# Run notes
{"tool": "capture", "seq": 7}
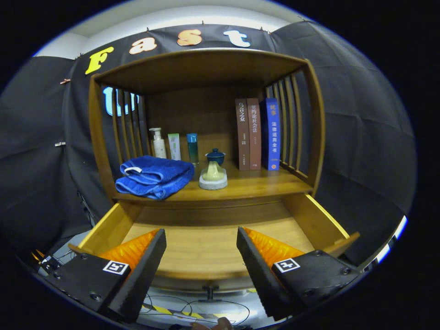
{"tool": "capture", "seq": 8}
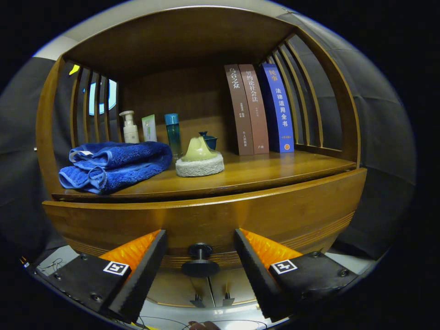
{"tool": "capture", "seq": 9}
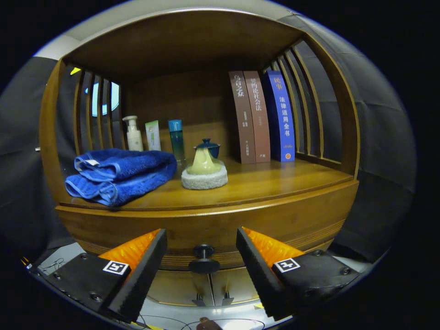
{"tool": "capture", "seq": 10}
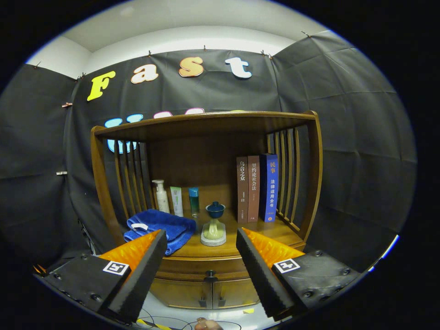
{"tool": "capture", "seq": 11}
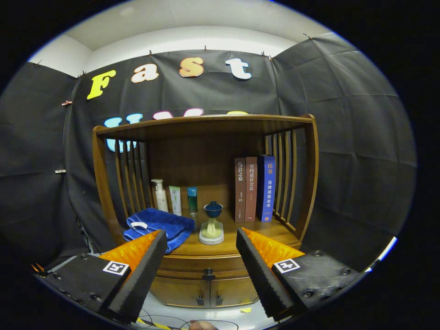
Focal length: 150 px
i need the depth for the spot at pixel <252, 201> around 50.2 centimeters
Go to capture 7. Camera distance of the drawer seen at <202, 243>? around 30.9 centimeters
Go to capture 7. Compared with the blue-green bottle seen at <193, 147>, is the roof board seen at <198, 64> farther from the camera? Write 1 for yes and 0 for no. 0
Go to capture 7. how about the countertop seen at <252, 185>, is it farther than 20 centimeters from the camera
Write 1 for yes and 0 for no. 1
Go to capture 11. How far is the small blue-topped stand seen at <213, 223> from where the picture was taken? around 40.9 centimeters
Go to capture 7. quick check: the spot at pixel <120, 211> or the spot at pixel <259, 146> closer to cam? the spot at pixel <120, 211>
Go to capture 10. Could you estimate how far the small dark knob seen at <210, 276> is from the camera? around 25.3 centimeters
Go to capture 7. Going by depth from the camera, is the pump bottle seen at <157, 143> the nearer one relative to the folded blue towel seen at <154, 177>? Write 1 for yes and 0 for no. 0
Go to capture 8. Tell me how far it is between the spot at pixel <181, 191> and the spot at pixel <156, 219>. around 4.3 centimeters
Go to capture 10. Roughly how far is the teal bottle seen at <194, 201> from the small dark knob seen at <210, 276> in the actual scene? around 34.4 centimeters
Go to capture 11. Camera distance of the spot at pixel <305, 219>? around 32.8 centimeters
